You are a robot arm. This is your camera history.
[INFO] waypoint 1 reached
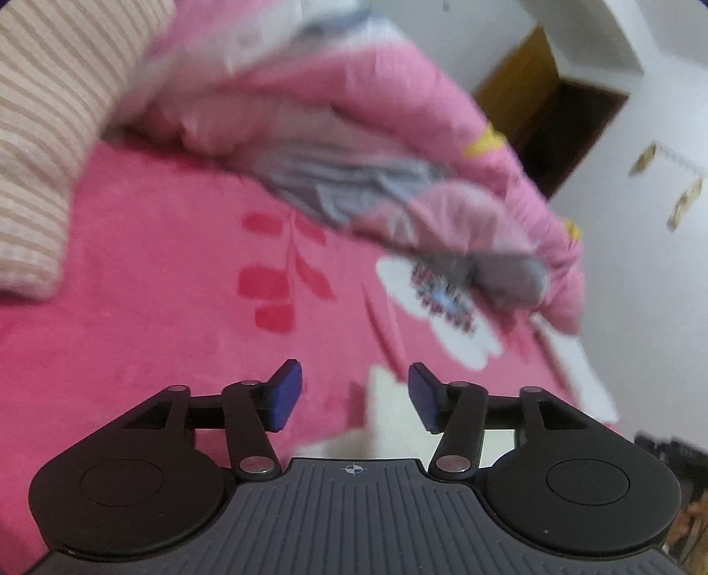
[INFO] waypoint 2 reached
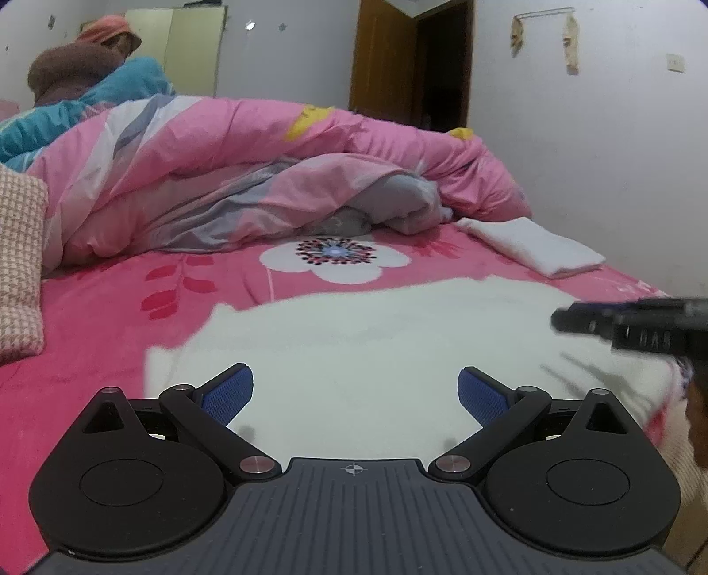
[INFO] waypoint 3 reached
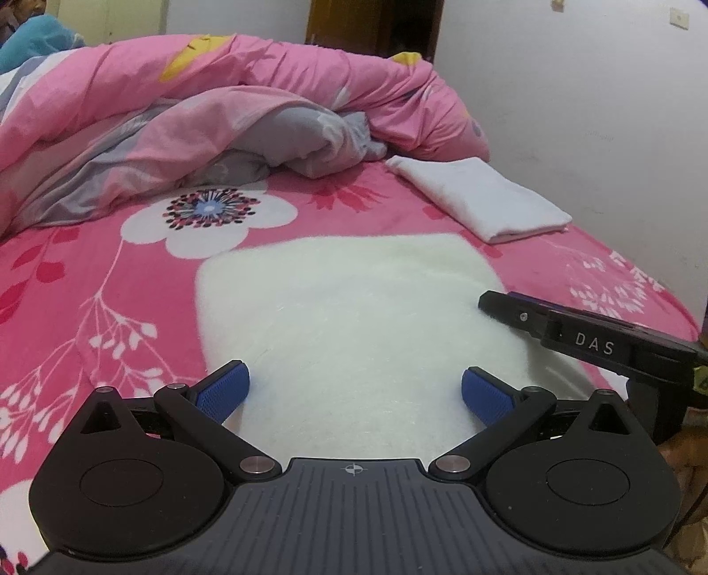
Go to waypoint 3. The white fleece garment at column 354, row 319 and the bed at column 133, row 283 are 9.6 inches apart.
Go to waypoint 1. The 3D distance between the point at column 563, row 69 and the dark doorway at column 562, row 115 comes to 21.2 inches.
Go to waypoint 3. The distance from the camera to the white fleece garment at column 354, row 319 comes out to 7.2 inches.
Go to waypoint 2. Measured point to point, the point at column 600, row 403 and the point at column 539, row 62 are 81.4 inches apart.
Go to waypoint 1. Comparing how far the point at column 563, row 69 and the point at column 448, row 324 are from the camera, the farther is the point at column 563, row 69.
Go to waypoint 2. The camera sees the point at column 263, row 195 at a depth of 21.4 inches.
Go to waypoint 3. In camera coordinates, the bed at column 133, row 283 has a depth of 11.1 inches.
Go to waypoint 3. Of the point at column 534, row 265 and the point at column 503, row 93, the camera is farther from the point at column 503, row 93.
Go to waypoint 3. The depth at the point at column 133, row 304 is 10.1 inches.
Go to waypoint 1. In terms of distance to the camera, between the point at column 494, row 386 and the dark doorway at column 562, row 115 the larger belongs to the dark doorway at column 562, row 115.
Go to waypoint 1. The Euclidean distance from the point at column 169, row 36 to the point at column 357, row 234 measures 13.4 inches.
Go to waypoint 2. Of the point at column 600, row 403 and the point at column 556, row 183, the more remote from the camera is the point at column 556, row 183.
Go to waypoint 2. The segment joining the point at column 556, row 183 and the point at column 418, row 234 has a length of 49.6 inches.
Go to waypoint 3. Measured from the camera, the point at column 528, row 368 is 6.4 inches away.
